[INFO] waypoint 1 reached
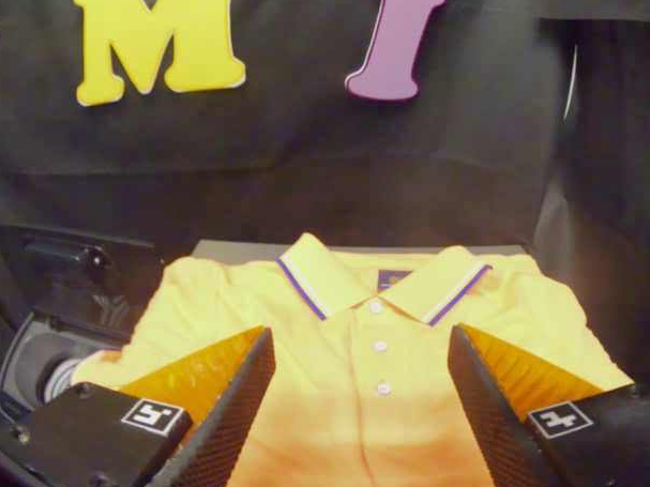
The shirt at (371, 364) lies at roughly twenty-one centimetres from the camera.
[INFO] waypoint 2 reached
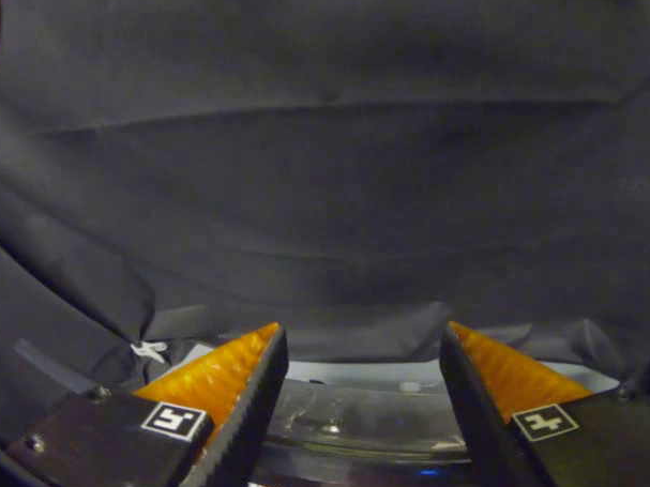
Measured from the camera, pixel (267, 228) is forty-eight centimetres away.
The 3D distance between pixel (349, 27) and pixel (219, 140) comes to twenty-one centimetres.
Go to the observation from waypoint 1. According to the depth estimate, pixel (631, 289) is forty-one centimetres from the camera.
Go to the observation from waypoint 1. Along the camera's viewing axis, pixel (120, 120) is fifty-six centimetres out.
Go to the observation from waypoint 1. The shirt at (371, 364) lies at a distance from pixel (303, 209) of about fifty-two centimetres.
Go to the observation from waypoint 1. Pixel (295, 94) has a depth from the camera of fifty-five centimetres.
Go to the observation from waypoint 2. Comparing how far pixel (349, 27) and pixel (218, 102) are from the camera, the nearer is pixel (349, 27).
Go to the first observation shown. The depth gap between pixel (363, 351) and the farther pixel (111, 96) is thirty-one centimetres.
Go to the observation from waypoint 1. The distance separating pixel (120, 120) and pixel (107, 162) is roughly eleven centimetres.
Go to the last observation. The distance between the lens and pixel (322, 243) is forty-eight centimetres.
